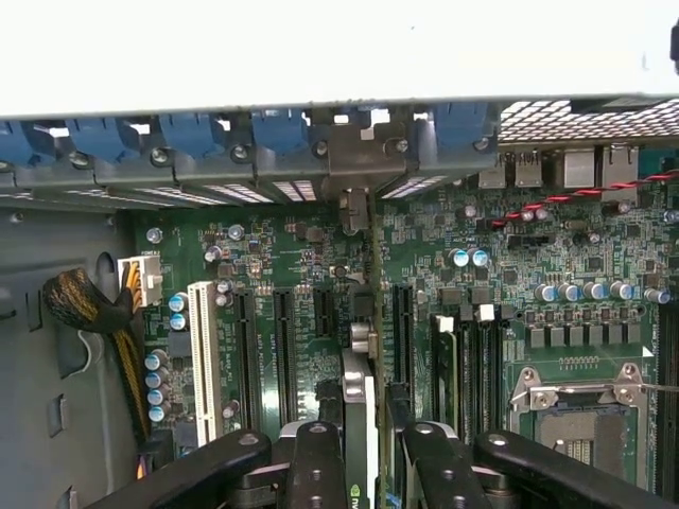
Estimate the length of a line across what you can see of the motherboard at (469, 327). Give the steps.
Real size ~ 27.4 cm
Endpoints: (144, 314), (657, 335)
Size in pixels = sqrt((657 - 144)**2 + (335 - 314)**2) = 513 px
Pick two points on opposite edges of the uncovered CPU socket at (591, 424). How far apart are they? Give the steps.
Real size ~ 7.8 cm
Endpoints: (508, 424), (647, 424)
Size in pixels = 647 - 508 = 139 px
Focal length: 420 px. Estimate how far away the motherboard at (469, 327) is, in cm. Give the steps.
Depth = focal length * real size / size in pixels = 420 * 27.4 / 513 = 22.4 cm
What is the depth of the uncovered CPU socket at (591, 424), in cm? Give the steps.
Depth = focal length * real size / size in pixels = 420 * 7.8 / 139 = 23.6 cm
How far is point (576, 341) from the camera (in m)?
0.216
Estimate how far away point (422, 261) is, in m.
0.218
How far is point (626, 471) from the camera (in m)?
0.228
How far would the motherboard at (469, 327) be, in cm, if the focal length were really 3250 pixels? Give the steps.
Depth = focal length * real size / size in pixels = 3250 * 27.4 / 513 = 173.6 cm
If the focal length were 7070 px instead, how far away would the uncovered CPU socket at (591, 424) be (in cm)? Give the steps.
Depth = focal length * real size / size in pixels = 7070 * 7.8 / 139 = 396.7 cm
